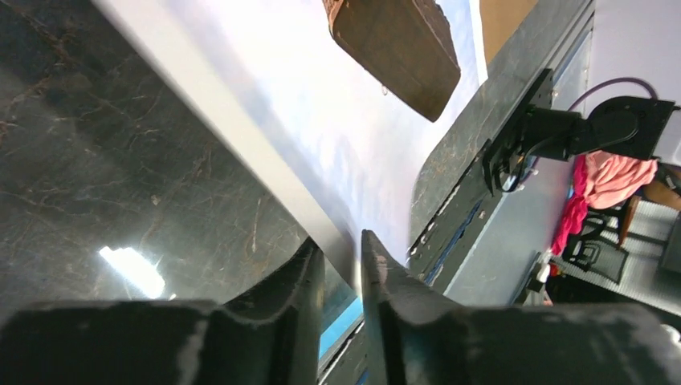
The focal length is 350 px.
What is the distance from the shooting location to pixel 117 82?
0.137 m

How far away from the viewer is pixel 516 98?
1.433 feet

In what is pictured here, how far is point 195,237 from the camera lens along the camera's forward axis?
17.9 cm

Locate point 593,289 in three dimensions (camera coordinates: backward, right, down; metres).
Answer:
(-3.350, 2.415, 0.939)

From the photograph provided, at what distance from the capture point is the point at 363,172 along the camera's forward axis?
0.252m

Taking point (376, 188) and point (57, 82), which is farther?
point (376, 188)

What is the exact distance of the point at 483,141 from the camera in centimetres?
40.0

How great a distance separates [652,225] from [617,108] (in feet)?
13.508

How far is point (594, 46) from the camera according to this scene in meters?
0.619

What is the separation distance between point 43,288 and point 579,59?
2.396 feet

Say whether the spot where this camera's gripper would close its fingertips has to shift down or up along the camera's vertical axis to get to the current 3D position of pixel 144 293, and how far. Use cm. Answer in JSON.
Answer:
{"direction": "down", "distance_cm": 3.0}

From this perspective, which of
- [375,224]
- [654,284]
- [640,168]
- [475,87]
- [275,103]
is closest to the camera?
[275,103]

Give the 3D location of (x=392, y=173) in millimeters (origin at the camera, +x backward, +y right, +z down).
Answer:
(-283, 37, -16)

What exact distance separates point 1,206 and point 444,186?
1.074ft

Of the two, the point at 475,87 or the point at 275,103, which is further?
the point at 475,87

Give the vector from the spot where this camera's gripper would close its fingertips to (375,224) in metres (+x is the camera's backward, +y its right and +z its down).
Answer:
(-0.138, 0.026, 0.007)

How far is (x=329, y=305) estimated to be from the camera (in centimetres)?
26.2

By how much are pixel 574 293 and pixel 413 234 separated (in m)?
3.905

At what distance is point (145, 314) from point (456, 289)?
46.8 centimetres

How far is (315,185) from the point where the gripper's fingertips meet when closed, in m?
0.079

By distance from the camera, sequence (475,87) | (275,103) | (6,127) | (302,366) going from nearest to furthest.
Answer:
(302,366), (6,127), (275,103), (475,87)

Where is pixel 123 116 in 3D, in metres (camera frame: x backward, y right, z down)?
(-0.142, -0.092, -0.032)

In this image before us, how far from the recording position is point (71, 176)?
135 millimetres

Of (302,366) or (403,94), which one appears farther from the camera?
(403,94)

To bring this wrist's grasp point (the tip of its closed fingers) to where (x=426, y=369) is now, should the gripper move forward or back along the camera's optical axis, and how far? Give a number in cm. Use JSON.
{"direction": "back", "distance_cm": 11.1}

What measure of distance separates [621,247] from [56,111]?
439.9cm

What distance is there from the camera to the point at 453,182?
37.4 cm
